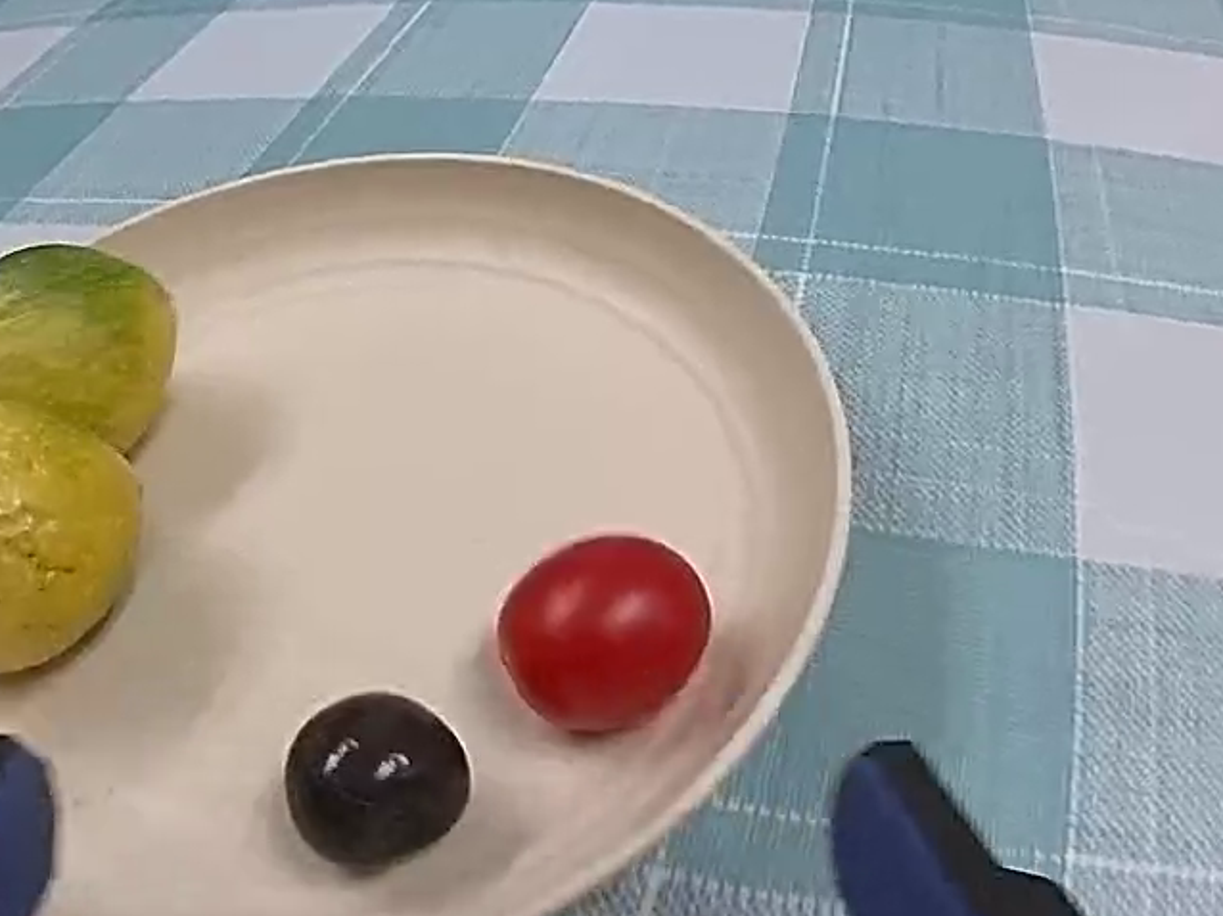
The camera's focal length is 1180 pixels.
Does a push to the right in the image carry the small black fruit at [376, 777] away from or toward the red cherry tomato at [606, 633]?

Toward.

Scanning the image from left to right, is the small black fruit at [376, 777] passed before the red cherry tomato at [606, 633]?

Yes.

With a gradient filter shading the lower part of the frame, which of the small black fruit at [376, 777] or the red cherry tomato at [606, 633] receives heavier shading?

The small black fruit.

